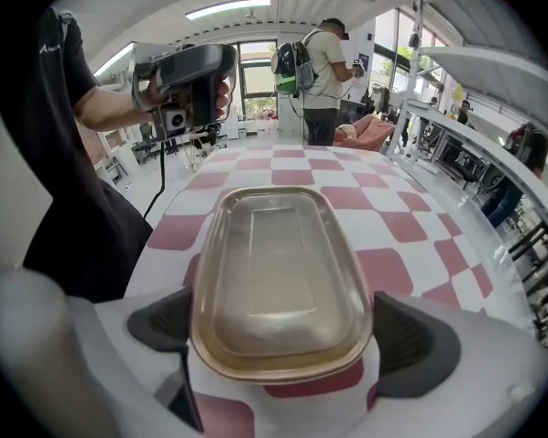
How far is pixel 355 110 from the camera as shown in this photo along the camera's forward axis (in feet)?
9.850

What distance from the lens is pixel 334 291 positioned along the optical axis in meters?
0.096

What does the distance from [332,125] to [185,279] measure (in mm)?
1723

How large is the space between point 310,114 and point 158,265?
5.659ft

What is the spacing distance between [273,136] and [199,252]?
406.2 centimetres

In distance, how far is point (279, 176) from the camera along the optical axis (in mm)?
287

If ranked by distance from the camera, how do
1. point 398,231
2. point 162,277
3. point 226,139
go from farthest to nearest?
point 226,139 → point 398,231 → point 162,277

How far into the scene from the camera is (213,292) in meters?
0.097

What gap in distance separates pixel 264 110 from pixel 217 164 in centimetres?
441.2

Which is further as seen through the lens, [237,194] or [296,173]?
[296,173]

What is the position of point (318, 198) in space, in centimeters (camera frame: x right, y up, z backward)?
(5.1, 2.4, -15.3)

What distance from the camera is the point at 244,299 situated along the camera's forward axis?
9.8cm

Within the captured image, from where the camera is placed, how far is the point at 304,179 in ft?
0.905

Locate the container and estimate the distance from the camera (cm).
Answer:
(279, 264), 11.6 cm

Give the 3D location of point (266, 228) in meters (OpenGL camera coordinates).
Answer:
(-0.008, -0.010, -0.137)

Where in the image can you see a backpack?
[287,67]

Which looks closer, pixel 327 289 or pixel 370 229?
pixel 327 289

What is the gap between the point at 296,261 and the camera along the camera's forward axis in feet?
0.381

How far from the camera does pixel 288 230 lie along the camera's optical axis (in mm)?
135
